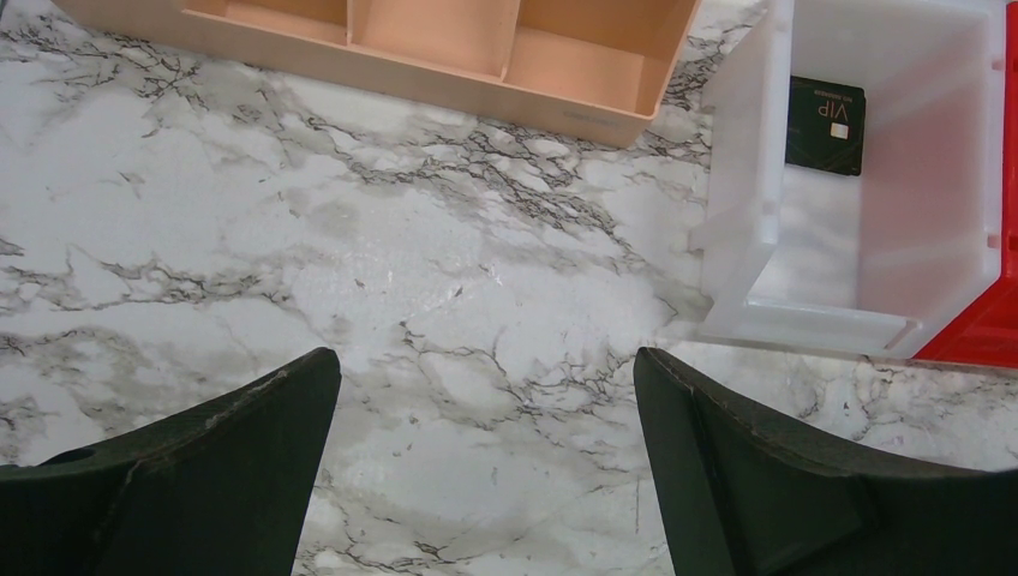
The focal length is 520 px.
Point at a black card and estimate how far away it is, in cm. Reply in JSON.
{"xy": [825, 105], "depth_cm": 32.1}
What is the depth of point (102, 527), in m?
0.06
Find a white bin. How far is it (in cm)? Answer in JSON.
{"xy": [850, 261], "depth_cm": 31.5}
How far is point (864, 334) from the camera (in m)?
0.28
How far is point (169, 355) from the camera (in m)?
0.28
